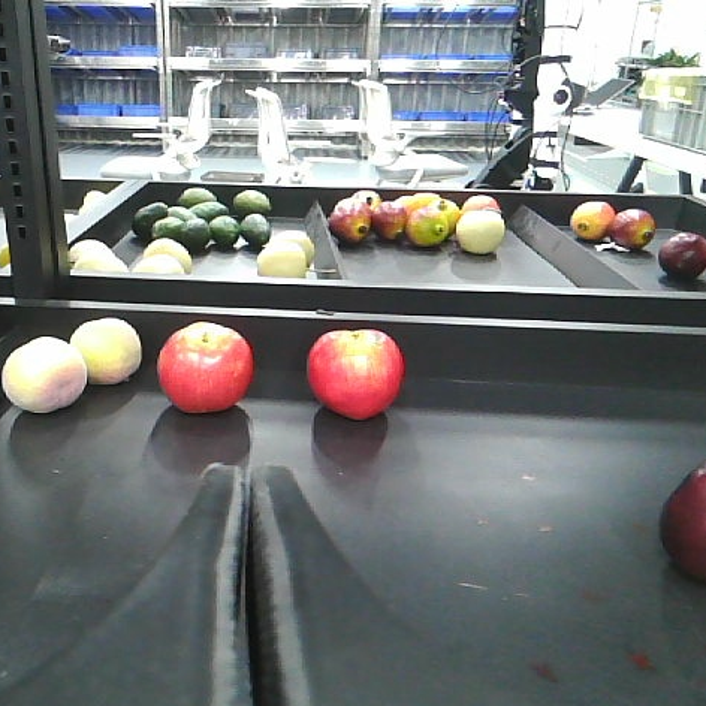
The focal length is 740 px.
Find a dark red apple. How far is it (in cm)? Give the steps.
Pixel: (684, 253)
Endpoints: (677, 277), (692, 233)
Apparent span = √((692 - 677)² + (277 - 233)²) = 46 px
Real span ≈ 7.2 cm
Distance = focal length · real span / apparent span = 740 · 7.2 / 46 = 115.8 cm
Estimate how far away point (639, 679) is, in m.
0.445
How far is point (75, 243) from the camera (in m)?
1.159
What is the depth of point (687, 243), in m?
1.181
